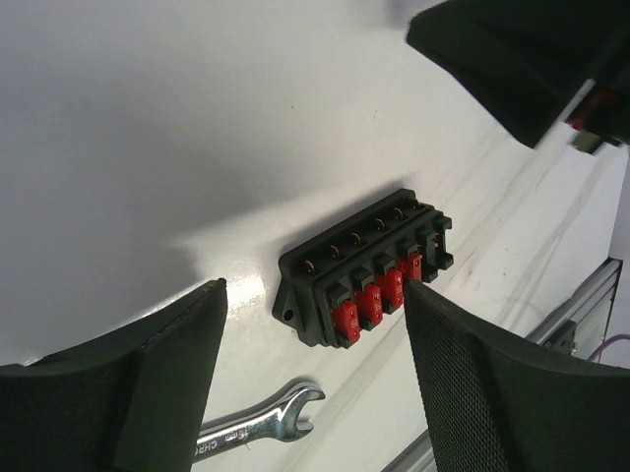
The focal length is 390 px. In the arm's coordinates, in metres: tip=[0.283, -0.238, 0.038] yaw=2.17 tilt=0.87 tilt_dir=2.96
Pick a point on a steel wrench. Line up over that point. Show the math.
Steel wrench: pixel (274, 418)
Spot straight below the gripper: (253, 260)
Offset right in the picture ≈ 0.003 m
Offset up in the picture ≈ -0.087 m
Picture right, in the arm's axes = (cos(yaw), sin(yaw)) = (cos(2.17), sin(2.17)) = (-0.564, 0.826)
Picture up, in the arm's axes = (-sin(yaw), cos(yaw)) = (-0.826, -0.564)
Move = offset right × picture right + offset up × picture up = 0.003 × (-0.564, 0.826) + (-0.087) × (-0.826, -0.564) = (0.070, 0.052) m
Target = tip + move = (0.283, -0.238) + (0.070, 0.052) = (0.353, -0.186) m
Length of the move = √(0.070² + 0.052²) = 0.087 m
Lined up before moving (within 0.02 m)? 0.087 ≥ 0.02, so no
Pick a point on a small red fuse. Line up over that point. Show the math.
Small red fuse: pixel (390, 282)
Spot straight below the gripper: (253, 260)
Offset right in the picture ≈ 0.052 m
Offset up in the picture ≈ -0.014 m
Picture right, in the arm's axes = (cos(yaw), sin(yaw)) = (cos(2.17), sin(2.17)) = (-0.564, 0.826)
Picture up, in the arm's axes = (-sin(yaw), cos(yaw)) = (-0.826, -0.564)
Move = offset right × picture right + offset up × picture up = 0.052 × (-0.564, 0.826) + (-0.014) × (-0.826, -0.564) = (-0.018, 0.051) m
Target = tip + move = (0.283, -0.238) + (-0.018, 0.051) = (0.265, -0.187) m
Length of the move = √((-0.018)² + 0.051²) = 0.054 m
Lined up before moving (within 0.02 m)? 0.054 ≥ 0.02, so no
